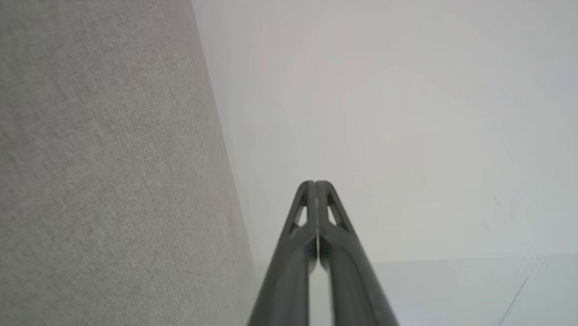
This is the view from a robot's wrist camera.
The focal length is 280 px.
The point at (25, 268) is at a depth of 0.147 meters.
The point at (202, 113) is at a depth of 0.345 meters.
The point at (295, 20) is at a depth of 0.488 meters.
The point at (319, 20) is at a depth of 0.481 meters.
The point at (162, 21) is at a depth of 0.264 meters.
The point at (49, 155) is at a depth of 0.158 meters.
